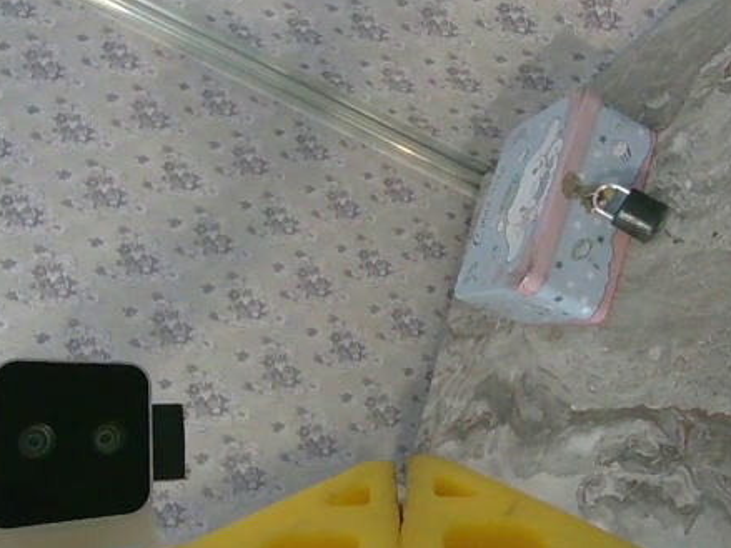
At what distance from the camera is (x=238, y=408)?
0.719 metres

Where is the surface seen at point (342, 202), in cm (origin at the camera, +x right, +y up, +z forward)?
(-3.0, 9.4, 84.7)

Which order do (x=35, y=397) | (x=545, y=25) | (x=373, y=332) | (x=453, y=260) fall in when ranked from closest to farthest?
(x=35, y=397) < (x=545, y=25) < (x=373, y=332) < (x=453, y=260)

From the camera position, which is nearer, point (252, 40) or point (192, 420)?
point (192, 420)

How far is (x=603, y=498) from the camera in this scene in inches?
16.08

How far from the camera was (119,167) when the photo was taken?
0.758 metres

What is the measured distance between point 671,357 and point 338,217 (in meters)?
0.508

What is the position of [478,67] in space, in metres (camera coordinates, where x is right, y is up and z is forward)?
(0.133, 0.243, 0.751)

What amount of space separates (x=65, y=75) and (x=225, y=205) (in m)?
0.240

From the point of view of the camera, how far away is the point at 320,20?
0.764m

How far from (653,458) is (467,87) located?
53.0 centimetres

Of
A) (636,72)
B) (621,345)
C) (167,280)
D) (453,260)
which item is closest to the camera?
(621,345)

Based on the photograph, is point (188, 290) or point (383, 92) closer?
point (188, 290)

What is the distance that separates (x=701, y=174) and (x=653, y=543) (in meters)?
0.248

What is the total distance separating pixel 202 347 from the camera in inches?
28.60

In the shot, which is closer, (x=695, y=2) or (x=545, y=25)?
(x=695, y=2)

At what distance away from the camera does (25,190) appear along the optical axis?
0.713 metres

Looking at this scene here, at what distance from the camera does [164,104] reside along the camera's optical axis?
2.626 ft

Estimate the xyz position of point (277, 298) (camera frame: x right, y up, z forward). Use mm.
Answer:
(-103, -29, 775)

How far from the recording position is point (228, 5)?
78.7cm

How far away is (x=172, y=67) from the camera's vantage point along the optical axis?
2.686 ft

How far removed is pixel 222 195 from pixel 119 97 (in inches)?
6.70

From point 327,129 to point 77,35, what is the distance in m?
0.324
